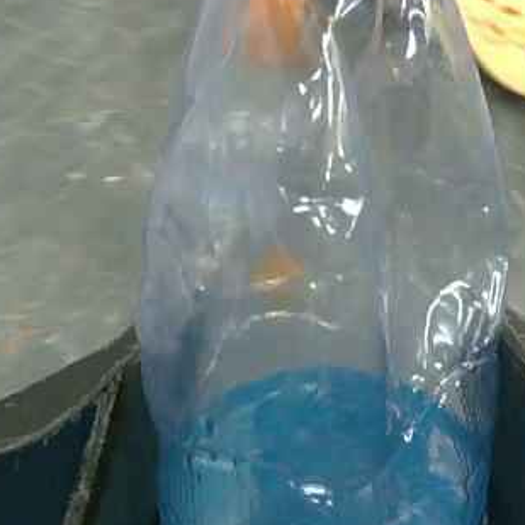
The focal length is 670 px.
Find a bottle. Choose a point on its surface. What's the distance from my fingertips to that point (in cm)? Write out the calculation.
Where the fingertips would meet: at (333, 303), depth ~ 14.9 cm
Bottle: at (321, 298), depth ~ 8.6 cm
Ahead = object depth - fingertip depth = 8.6 - 14.9 = -6.3 cm
Right of the fingertips ~ -0.1 cm
Down from the fingertips ~ -0.8 cm
Distance = sqrt(ahead**2 + right**2 + down**2) = sqrt((-6.3)**2 + (-0.1)**2 + (-0.8)**2) = 6.4 cm
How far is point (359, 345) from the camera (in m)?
0.09
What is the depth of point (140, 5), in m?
0.60
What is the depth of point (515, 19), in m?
0.75
